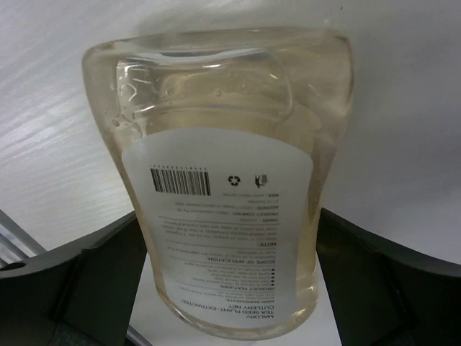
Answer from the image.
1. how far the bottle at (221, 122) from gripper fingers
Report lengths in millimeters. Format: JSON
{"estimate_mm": 68}
